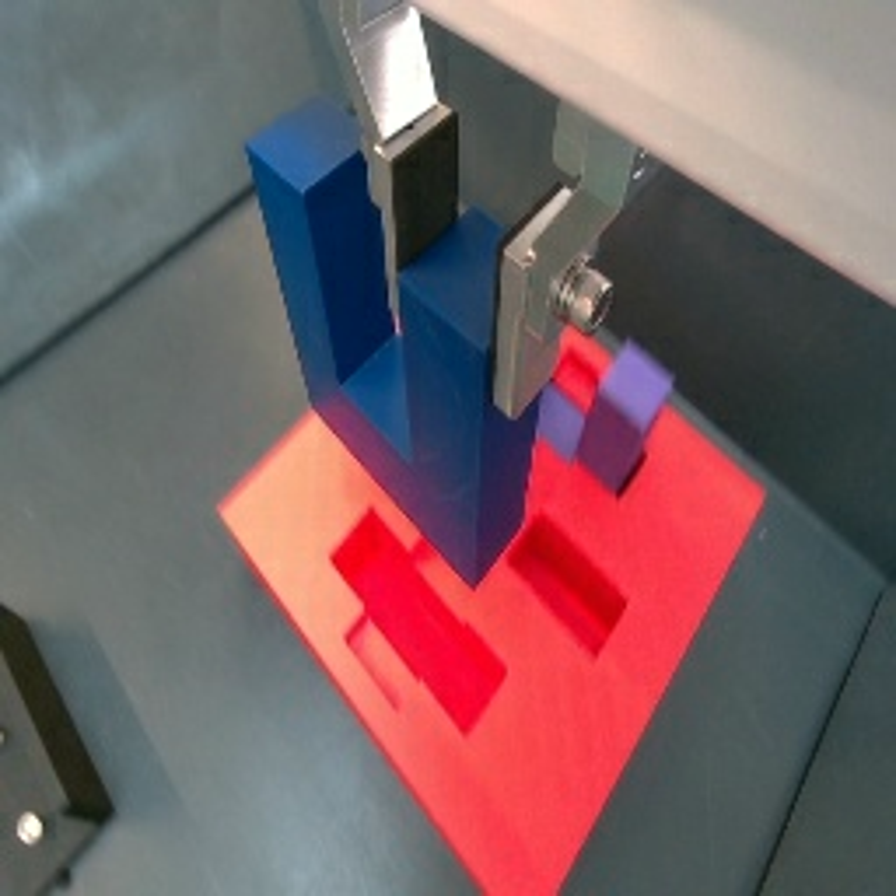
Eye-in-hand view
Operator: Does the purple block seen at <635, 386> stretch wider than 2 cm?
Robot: yes
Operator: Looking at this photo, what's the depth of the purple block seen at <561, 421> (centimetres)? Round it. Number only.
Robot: 35
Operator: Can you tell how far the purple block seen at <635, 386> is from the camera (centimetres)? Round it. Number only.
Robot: 29
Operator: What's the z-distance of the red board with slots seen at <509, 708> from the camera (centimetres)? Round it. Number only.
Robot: 27
